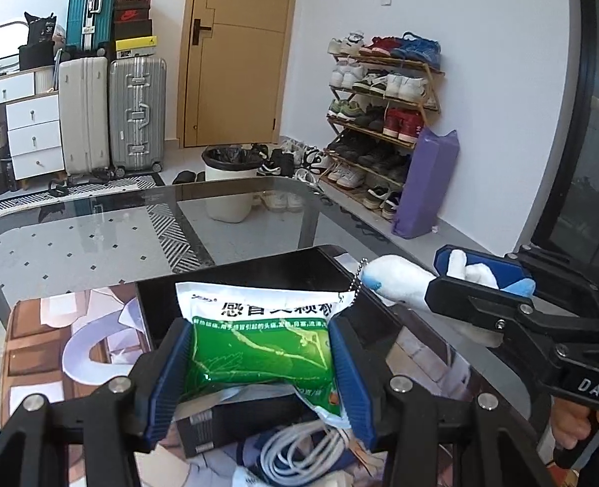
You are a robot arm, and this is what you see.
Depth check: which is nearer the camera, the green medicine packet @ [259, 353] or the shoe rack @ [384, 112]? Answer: The green medicine packet.
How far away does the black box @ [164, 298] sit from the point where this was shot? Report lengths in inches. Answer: 8.9 in.
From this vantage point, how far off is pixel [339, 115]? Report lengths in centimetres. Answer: 173.2 cm.
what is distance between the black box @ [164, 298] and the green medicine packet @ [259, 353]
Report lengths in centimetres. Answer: 14.9 cm.
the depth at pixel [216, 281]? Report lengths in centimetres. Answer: 24.9 cm.
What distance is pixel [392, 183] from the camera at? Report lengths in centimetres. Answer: 170.1 cm.
